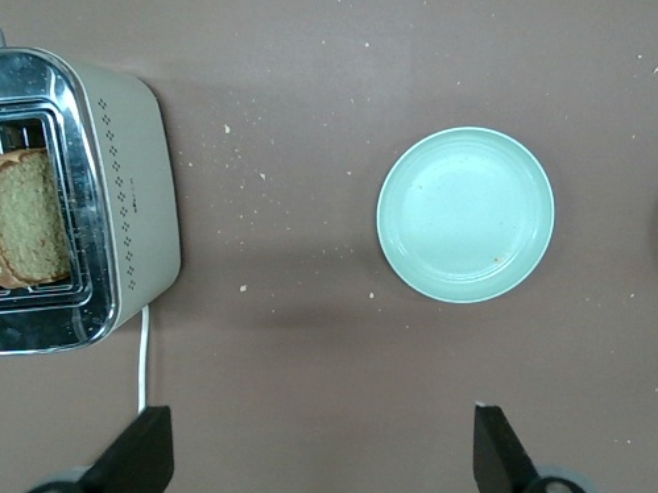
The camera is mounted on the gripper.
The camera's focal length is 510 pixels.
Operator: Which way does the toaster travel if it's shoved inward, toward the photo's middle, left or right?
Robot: right
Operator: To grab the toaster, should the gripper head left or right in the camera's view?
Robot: left
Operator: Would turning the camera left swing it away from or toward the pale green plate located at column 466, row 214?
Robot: away from
